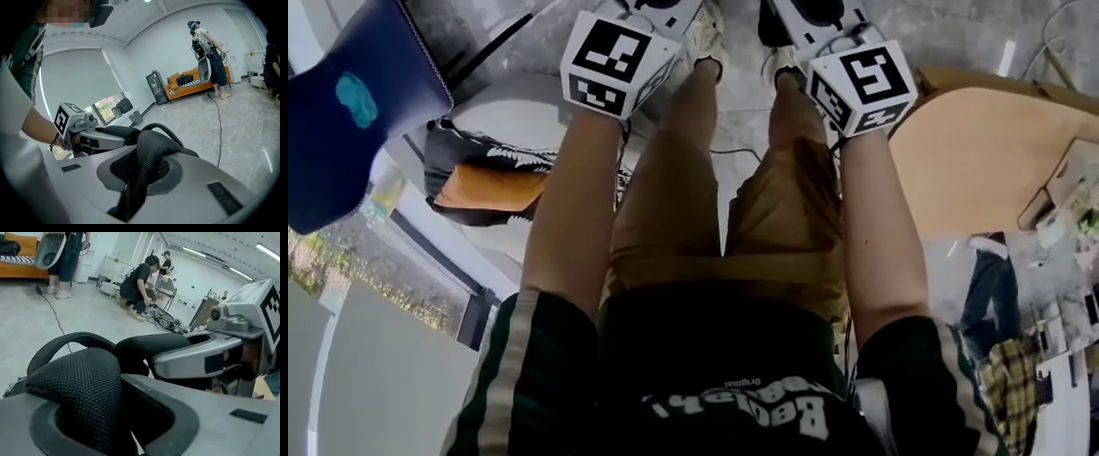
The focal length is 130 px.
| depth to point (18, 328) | 75.6 cm |
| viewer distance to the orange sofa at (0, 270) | 79.1 cm |
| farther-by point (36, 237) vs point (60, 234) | 29.7 cm |
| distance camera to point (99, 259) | 306.6 cm |
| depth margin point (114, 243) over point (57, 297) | 170.2 cm |
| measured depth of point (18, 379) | 52.0 cm |
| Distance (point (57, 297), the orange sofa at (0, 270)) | 87.2 cm |
